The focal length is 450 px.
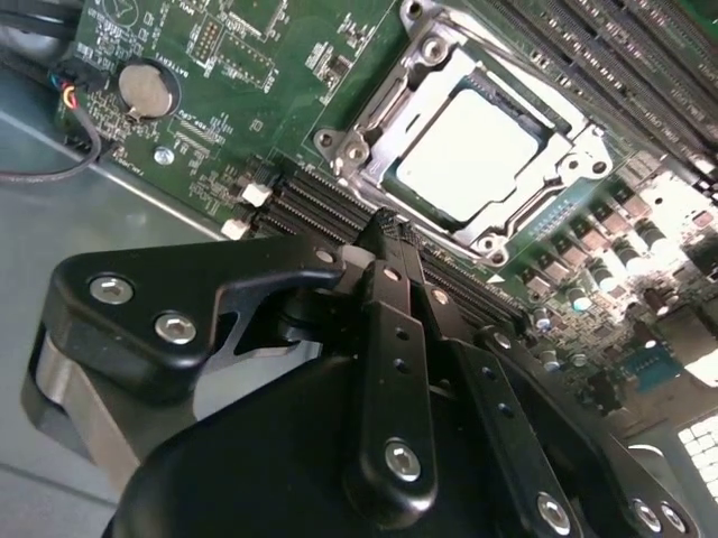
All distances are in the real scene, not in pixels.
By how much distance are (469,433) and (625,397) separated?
0.20 meters

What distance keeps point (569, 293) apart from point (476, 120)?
102 millimetres

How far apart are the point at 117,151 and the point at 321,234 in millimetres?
94

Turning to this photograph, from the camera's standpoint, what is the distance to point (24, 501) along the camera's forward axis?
0.10 meters

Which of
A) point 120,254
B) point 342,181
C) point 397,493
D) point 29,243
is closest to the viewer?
point 397,493

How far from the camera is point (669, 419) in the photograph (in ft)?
0.71

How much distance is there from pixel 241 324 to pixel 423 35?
115 mm

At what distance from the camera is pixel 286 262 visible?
0.10 meters

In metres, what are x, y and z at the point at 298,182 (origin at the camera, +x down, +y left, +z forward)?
(-0.035, 0.024, 0.186)

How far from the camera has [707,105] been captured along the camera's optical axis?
157mm

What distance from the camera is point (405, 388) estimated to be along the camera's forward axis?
0.252ft

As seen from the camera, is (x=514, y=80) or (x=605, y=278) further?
(x=605, y=278)

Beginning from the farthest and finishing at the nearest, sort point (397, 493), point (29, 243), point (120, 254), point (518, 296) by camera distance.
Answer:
1. point (518, 296)
2. point (29, 243)
3. point (120, 254)
4. point (397, 493)

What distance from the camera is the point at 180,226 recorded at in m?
0.19

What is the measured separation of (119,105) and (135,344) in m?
0.15

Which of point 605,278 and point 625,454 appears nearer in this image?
point 625,454

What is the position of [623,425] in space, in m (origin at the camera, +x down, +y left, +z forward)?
(0.083, -0.139, 0.230)

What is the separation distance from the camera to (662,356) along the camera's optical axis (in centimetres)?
22.4

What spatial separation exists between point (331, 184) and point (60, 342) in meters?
0.13

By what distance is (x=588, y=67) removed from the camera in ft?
0.50

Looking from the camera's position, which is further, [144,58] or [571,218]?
[571,218]

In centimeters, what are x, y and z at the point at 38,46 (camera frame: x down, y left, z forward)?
(-9.0, 12.9, 17.9)

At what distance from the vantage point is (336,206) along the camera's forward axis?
19.3 cm
